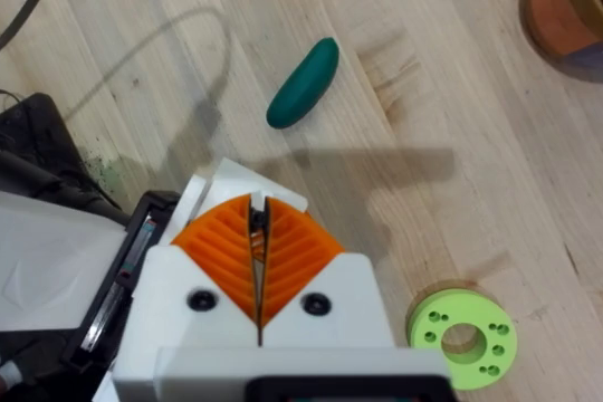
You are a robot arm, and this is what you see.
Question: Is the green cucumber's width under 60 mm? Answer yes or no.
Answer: Yes.

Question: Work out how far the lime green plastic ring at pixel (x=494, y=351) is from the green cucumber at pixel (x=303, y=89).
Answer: 289 mm.

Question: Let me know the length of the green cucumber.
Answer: 89 mm.

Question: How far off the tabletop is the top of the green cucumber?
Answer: 32 mm.

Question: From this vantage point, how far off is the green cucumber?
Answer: 350 mm.

